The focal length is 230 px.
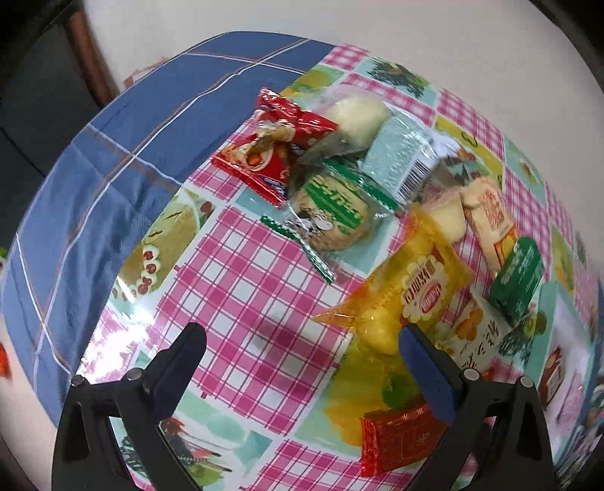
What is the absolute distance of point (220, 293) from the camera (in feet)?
0.490

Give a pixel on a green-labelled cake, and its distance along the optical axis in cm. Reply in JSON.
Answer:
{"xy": [336, 215], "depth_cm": 15.0}

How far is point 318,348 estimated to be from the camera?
143mm

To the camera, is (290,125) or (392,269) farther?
(290,125)

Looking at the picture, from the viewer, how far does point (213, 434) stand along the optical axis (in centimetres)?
11.9

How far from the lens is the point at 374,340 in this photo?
0.378 feet

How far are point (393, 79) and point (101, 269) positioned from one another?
401 mm

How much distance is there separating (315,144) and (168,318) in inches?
6.53

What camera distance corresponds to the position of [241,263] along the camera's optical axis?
0.514ft

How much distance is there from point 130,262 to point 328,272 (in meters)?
0.155

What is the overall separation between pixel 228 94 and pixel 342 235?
225 mm

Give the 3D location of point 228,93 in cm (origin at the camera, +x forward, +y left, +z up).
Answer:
(21.6, 8.7, 20.0)

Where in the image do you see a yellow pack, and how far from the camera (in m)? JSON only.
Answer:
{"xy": [408, 298], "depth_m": 0.116}

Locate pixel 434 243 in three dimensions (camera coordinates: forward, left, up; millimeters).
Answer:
(125, -82, 10)

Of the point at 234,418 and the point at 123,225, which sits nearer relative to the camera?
the point at 234,418

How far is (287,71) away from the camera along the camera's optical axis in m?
0.237

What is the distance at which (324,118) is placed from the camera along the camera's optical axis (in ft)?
0.500

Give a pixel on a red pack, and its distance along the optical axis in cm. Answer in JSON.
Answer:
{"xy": [276, 147], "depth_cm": 15.1}

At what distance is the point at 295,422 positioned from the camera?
12.7 centimetres
